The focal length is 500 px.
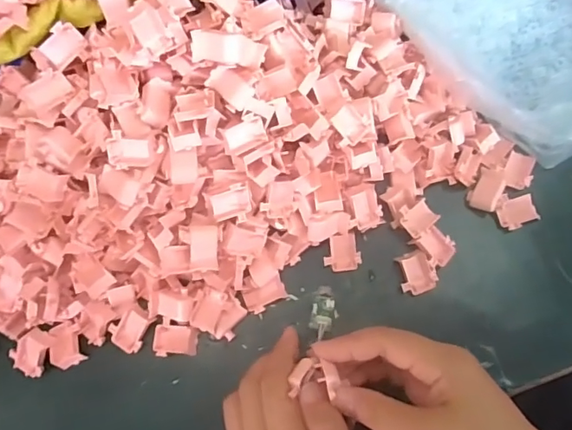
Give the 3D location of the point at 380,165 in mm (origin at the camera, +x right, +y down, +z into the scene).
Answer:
(74, -39, 392)

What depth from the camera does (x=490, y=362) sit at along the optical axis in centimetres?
38.0

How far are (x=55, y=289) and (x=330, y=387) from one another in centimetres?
22.1

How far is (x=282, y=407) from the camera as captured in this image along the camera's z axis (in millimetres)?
302

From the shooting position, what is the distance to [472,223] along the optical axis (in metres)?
0.411

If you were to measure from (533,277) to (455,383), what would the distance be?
6.56 inches

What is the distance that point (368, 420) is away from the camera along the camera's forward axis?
0.977 ft

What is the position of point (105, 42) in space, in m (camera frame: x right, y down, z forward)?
(-0.127, -0.122, 0.353)

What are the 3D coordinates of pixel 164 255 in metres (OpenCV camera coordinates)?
(-0.091, 0.030, 0.373)

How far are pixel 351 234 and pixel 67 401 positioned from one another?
1.145 feet

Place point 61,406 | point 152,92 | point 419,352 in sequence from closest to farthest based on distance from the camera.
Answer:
point 419,352 < point 152,92 < point 61,406

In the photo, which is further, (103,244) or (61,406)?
(61,406)

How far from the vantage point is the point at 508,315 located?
396 mm

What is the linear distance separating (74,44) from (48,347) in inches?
8.99

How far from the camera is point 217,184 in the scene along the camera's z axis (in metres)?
0.378

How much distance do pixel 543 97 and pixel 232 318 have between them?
1.035 ft

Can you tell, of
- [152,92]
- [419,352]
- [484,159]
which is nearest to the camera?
[419,352]

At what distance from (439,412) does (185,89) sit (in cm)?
27.2

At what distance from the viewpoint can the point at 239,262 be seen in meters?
0.382

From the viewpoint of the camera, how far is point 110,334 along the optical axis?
15.60 inches

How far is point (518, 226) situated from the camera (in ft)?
1.308

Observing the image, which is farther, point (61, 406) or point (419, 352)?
point (61, 406)

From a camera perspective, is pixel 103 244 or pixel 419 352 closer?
pixel 419 352
